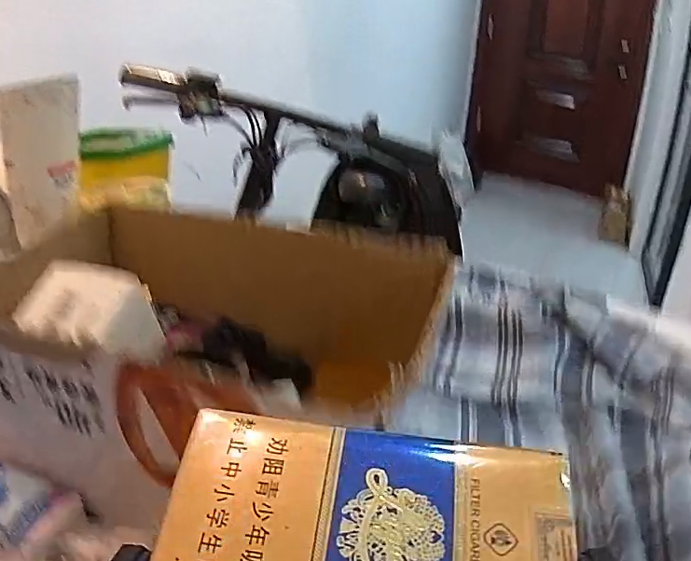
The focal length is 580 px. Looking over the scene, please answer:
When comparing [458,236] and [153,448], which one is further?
[458,236]

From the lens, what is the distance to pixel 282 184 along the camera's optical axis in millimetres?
1795

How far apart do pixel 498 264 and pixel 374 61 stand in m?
1.105

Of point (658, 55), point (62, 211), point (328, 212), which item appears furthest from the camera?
point (658, 55)

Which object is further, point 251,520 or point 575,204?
point 575,204

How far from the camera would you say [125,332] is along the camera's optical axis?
22.4cm

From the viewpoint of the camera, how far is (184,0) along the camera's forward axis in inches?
46.54

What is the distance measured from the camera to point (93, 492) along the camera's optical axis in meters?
0.214

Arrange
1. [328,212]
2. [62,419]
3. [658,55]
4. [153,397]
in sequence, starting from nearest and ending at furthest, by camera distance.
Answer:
1. [153,397]
2. [62,419]
3. [328,212]
4. [658,55]

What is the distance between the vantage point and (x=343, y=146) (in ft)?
2.707

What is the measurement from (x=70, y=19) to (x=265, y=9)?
695 mm

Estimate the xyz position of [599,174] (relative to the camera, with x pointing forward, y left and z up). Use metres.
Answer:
(3.778, -1.777, 0.819)

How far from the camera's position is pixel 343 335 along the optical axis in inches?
11.62

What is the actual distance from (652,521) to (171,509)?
0.231 metres

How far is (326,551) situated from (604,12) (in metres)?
4.194

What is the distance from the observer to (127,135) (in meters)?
0.594

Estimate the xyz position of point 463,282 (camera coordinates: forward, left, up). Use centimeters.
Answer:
(48.4, -10.0, -0.1)

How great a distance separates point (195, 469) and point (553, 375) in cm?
28.9

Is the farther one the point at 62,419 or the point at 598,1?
the point at 598,1

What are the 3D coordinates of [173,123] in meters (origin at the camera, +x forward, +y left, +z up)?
(1.275, 0.396, 0.381)

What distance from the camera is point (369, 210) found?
1.252 metres

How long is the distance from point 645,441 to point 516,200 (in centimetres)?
360.3

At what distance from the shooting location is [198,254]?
31.2 centimetres
